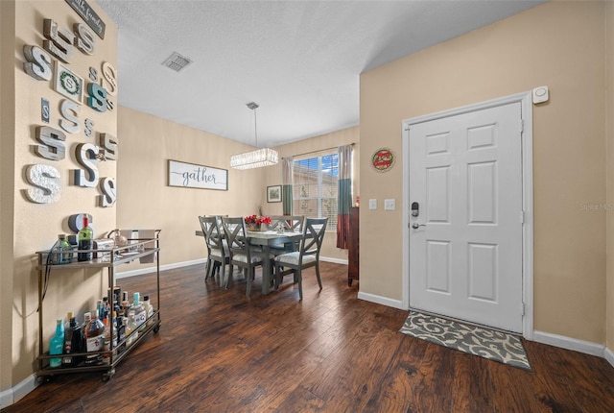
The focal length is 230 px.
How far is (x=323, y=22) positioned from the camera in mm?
2070

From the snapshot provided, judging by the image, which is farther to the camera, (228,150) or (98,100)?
(228,150)

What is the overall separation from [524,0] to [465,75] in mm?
586

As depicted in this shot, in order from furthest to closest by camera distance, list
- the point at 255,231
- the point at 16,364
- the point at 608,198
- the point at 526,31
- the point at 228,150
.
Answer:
the point at 228,150, the point at 255,231, the point at 526,31, the point at 608,198, the point at 16,364

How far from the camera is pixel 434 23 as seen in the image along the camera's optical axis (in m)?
2.07

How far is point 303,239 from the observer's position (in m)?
2.75

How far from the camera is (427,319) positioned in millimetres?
2205

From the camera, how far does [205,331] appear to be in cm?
199

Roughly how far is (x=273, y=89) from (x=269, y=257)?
2.32 meters

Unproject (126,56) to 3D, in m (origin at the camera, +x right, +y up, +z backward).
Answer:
(-2.00, 1.66, -2.51)

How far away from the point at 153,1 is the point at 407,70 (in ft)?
8.02

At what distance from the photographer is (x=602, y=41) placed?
1.67m

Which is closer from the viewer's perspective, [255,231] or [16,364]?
[16,364]

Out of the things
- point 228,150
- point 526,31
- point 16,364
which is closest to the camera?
point 16,364

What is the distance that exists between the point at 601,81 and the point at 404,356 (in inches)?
97.7

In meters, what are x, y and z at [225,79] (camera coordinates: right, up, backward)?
(-1.05, 1.65, -2.94)

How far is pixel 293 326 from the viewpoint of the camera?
2.07 meters

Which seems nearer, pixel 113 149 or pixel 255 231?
pixel 113 149

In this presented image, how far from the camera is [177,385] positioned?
1366mm

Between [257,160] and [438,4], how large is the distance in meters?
2.75

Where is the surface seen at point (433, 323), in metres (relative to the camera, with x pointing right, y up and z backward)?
(1.18, -1.09, -2.13)

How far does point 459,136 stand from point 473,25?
1.00 metres

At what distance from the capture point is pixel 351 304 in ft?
8.38
